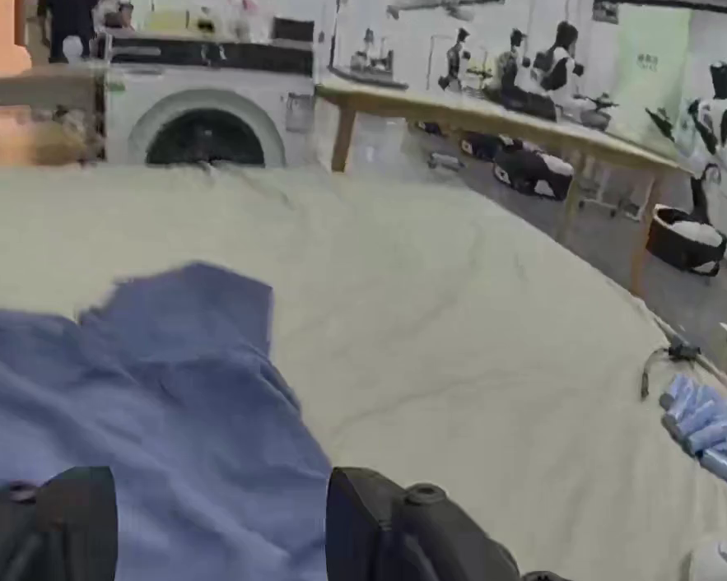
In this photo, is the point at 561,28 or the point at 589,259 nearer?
the point at 589,259

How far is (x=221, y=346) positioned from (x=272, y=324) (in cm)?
7.9

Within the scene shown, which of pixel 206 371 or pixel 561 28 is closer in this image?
pixel 206 371

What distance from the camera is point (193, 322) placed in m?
0.370

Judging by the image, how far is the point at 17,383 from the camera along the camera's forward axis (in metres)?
0.257

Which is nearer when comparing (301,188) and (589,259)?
(301,188)

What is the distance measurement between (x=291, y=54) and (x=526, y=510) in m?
1.222

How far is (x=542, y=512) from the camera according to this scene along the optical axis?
1.000ft

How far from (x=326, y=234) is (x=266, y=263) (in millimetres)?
139

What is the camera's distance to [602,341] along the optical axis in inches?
21.89

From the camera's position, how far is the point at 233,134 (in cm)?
124.4

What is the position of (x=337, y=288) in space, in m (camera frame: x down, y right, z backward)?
(-0.002, -0.029, -0.517)

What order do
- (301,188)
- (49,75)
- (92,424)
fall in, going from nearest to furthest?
(92,424), (301,188), (49,75)

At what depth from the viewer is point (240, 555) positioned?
21.0 cm

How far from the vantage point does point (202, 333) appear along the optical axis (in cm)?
36.5

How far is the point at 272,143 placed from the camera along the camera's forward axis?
4.216ft

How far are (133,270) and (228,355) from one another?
0.198 metres

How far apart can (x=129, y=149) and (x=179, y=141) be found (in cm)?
14.5

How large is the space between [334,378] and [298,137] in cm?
105.7

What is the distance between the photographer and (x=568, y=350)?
51.5 cm

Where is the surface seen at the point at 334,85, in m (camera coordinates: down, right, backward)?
(-0.598, -0.061, -1.301)

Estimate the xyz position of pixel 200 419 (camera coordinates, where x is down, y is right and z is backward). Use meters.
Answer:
(0.084, -0.101, -0.281)

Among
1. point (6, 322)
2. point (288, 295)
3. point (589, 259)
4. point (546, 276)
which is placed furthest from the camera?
point (589, 259)
